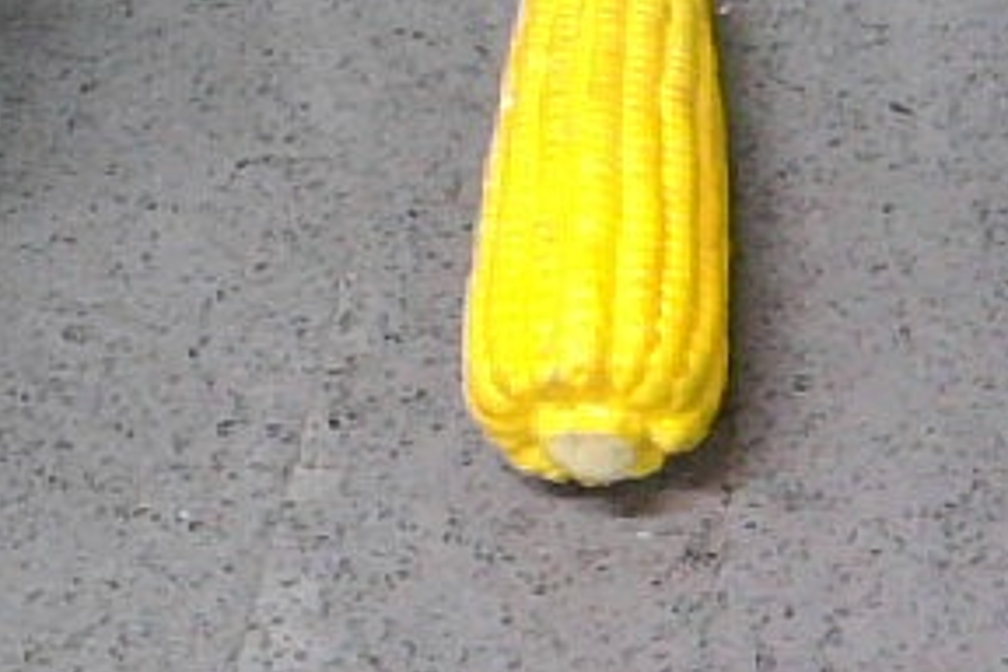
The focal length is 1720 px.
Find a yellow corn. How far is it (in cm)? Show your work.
Location: (596, 278)
Endpoints: (484, 173), (726, 173)
Size in the image = 726 - 484 = 242 px
Real size ≈ 4.9 cm
Depth = focal length × real size / size in the image = 1720 × 4.9 / 242 = 34.8 cm
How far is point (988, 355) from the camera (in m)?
0.366
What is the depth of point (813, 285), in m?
0.380
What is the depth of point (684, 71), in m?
0.367
